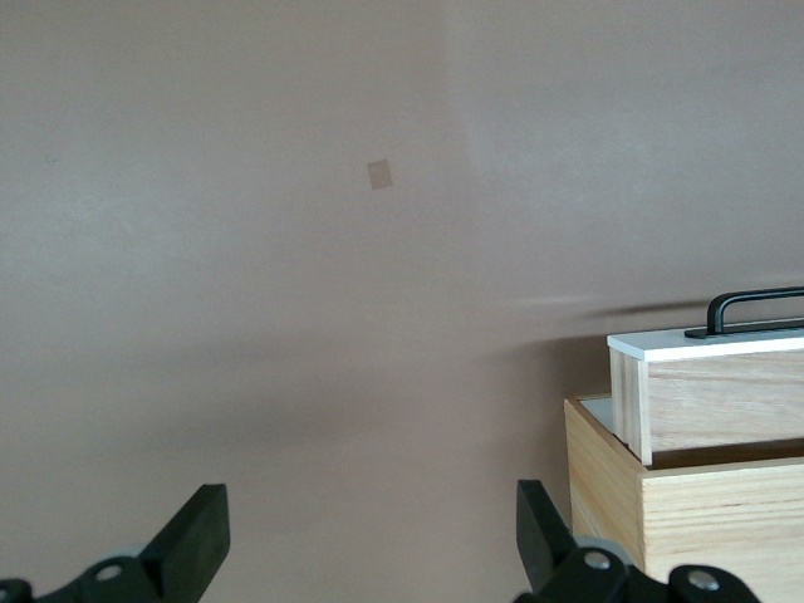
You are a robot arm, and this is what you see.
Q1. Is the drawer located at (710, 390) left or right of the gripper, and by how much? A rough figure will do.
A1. Right by 11 in

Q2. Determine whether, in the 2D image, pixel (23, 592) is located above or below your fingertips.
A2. Below

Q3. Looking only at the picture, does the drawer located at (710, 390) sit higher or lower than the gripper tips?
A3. Higher

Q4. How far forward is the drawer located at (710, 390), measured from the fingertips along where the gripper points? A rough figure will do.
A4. Around 10 in

